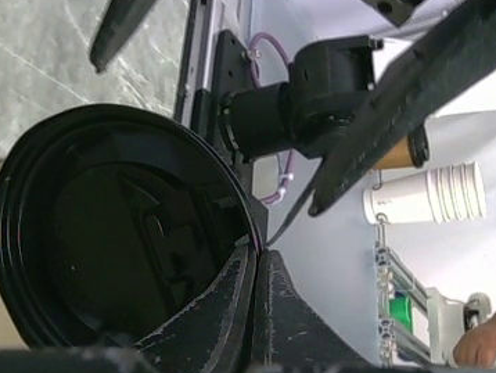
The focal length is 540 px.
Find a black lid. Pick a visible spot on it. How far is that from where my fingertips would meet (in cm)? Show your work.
Where the fingertips would meet: pixel (260, 259), depth: about 14.9 cm
Black lid: pixel (119, 215), depth: about 16.9 cm
Ahead = object depth - fingertip depth = 16.9 - 14.9 = 2.0 cm
Right of the fingertips: about -4.5 cm
Down from the fingertips: about -1.1 cm
Distance = sqrt(ahead^2 + right^2 + down^2) = sqrt(2.0^2 + (-4.5)^2 + (-1.1)^2) = 5.0 cm
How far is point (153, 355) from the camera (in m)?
0.08
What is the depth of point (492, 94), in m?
0.42
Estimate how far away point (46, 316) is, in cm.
16.8
